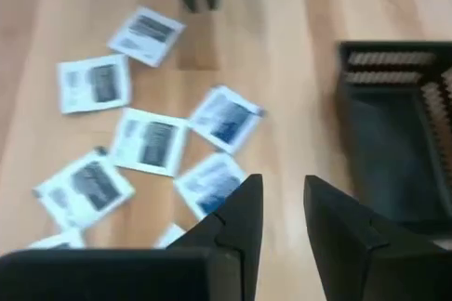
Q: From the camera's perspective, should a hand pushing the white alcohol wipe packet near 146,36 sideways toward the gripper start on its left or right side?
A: Left.
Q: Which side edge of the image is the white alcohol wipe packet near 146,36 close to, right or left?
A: Left.
